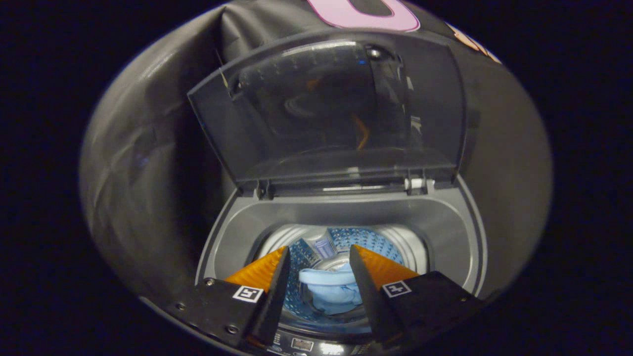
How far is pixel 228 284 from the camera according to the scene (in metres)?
0.063

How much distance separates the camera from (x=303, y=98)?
149 mm

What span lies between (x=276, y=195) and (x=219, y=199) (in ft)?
0.599

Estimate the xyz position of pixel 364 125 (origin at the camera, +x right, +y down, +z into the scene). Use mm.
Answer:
(49, -75, 166)

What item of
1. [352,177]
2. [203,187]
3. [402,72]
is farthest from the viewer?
[203,187]

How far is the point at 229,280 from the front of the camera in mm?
75

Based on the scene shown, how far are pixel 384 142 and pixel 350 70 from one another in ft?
0.339

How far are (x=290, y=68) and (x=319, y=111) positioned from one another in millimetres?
65

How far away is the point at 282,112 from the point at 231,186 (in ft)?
0.826

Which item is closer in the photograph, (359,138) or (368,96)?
(368,96)

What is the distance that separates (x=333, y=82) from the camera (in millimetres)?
131

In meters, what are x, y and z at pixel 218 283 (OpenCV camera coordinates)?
(-0.058, 0.065, 0.062)

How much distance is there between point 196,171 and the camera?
0.843 feet

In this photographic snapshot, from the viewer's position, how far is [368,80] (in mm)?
124

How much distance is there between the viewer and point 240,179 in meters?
0.258

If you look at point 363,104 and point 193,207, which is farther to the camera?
point 193,207

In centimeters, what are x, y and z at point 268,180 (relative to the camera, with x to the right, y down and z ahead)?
(-8.1, -0.8, 24.3)

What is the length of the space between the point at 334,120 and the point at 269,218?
0.174 meters

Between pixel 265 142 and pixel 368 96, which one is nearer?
pixel 368 96

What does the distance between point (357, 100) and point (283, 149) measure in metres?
0.118

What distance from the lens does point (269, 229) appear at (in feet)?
0.748

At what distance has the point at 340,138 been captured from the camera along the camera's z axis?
0.603ft

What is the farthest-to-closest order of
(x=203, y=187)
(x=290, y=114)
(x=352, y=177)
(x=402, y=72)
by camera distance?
(x=203, y=187)
(x=352, y=177)
(x=290, y=114)
(x=402, y=72)
